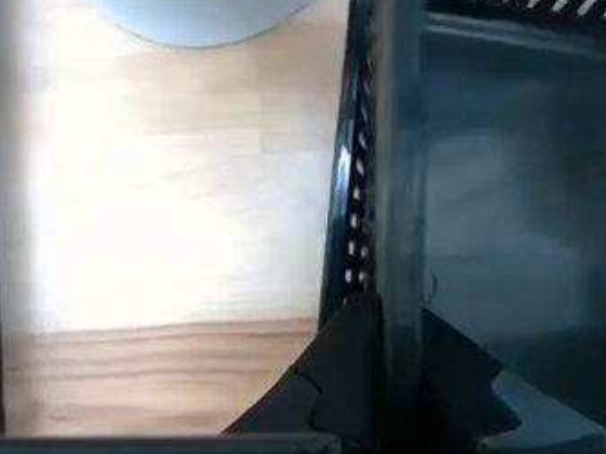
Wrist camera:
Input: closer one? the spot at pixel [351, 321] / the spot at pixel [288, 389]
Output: The spot at pixel [288, 389]
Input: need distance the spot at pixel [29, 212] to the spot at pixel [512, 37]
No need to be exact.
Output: 0.17 m
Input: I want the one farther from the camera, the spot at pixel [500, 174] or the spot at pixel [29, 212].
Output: The spot at pixel [29, 212]
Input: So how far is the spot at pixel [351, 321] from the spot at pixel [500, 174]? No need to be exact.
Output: 0.10 m
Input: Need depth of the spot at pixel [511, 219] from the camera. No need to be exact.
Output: 0.17 m
